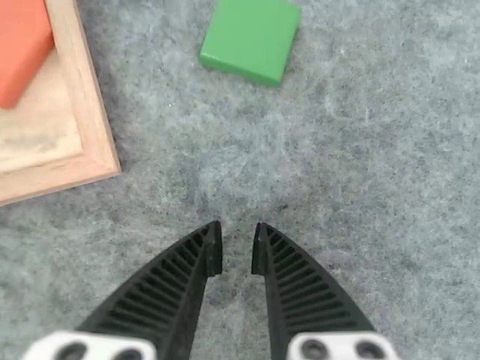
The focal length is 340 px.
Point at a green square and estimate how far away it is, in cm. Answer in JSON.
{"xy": [251, 38], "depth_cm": 14.3}
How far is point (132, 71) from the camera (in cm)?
14.5
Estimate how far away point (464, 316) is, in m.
0.159
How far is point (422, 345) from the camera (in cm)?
15.4
